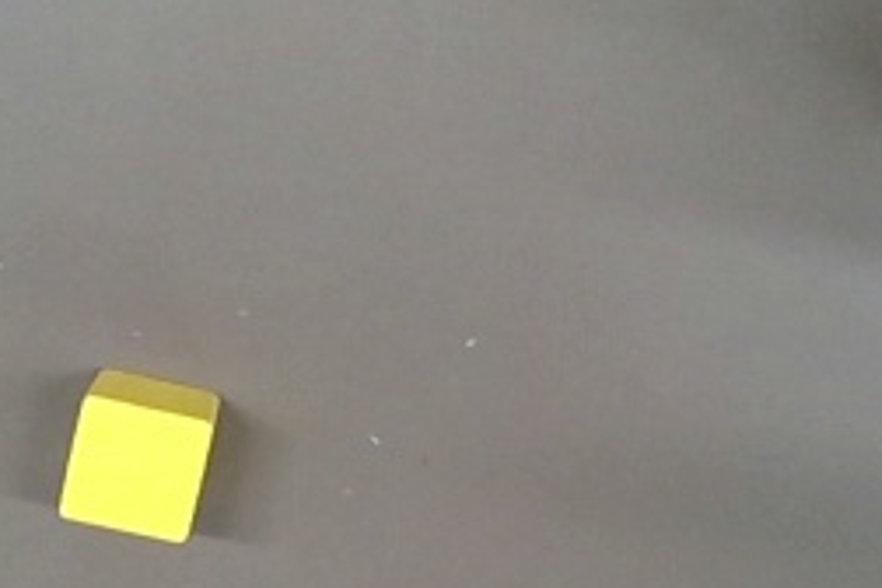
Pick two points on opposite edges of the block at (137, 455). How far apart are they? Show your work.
Actual size ≈ 5.2 cm
Endpoints: (73, 440), (209, 472)
Size in pixels = sqrt((209 - 73)^2 + (472 - 440)^2) = 140 px
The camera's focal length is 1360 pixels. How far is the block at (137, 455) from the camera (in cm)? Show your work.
Depth = focal length * actual size / size in pixels = 1360 * 5.2 / 140 = 50.5 cm
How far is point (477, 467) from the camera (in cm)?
55.6
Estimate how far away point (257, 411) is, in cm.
55.3
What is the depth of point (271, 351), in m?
0.548
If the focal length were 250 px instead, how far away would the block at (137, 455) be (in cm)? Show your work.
Depth = focal length * actual size / size in pixels = 250 * 5.2 / 140 = 9.3 cm
